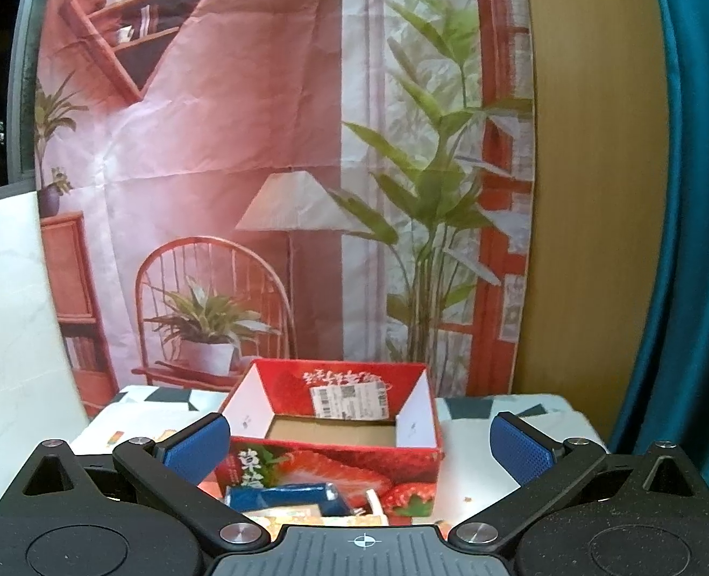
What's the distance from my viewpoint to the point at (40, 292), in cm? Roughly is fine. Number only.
106
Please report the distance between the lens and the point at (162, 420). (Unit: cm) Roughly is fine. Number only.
73
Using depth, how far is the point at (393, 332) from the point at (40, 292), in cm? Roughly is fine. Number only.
115
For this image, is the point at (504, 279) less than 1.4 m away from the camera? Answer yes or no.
Yes.
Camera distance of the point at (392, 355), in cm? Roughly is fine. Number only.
94
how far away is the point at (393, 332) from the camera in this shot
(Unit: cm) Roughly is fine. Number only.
92
